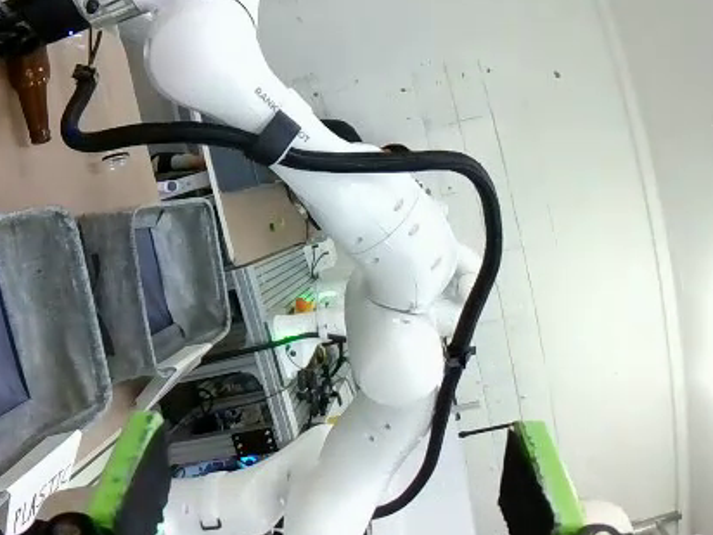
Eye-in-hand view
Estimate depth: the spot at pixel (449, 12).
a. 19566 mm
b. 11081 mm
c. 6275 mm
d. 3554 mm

d

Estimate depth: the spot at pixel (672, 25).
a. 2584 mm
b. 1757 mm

a

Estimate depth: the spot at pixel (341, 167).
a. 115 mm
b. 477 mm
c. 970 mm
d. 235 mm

b

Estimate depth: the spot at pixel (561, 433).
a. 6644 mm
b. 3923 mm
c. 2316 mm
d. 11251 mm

b

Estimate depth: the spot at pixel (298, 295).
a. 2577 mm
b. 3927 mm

a

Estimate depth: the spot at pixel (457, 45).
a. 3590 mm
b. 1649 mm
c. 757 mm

a

